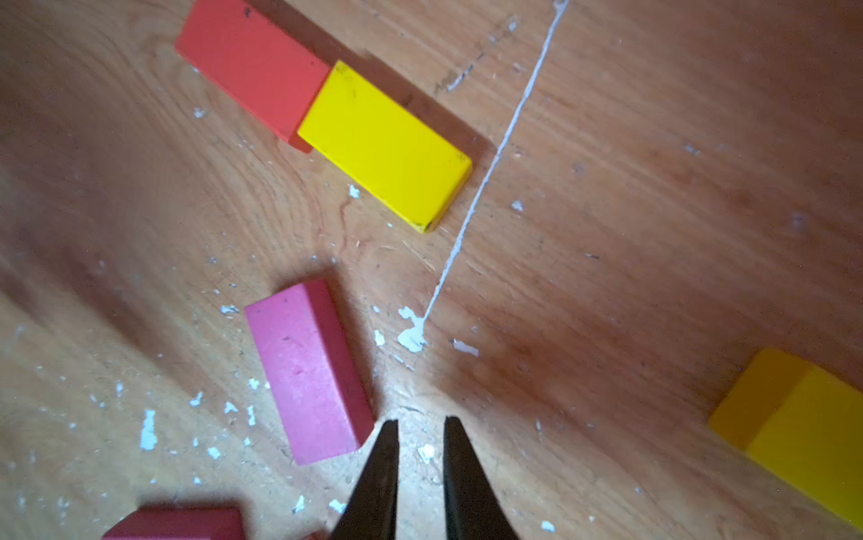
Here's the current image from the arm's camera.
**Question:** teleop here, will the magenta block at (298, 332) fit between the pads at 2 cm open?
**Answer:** Nope

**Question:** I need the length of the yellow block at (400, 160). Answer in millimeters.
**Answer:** The true length of the yellow block at (400, 160), not its pixel size, is 61 mm.

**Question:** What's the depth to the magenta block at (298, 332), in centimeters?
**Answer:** From the viewpoint of this photo, the magenta block at (298, 332) is 11.3 cm away.

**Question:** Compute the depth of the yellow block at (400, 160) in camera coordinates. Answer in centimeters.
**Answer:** Along the camera's viewing axis, the yellow block at (400, 160) is 10.4 cm out.

